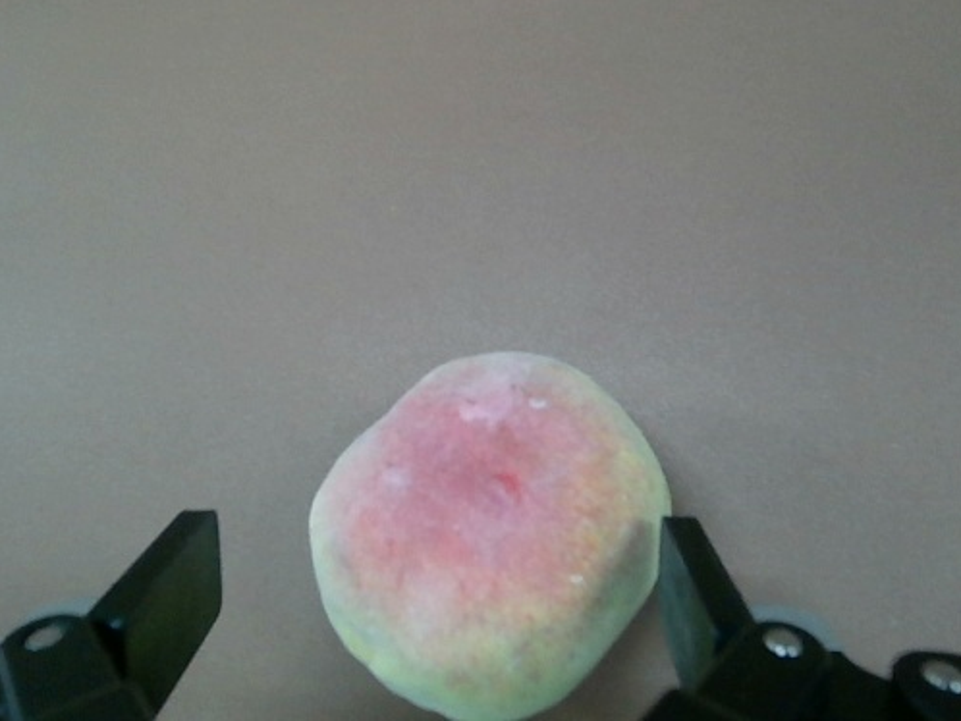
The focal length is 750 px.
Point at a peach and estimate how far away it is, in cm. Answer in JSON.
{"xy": [487, 519], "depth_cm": 13.8}
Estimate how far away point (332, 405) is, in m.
0.223
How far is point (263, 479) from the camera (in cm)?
21.9
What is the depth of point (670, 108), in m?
0.237
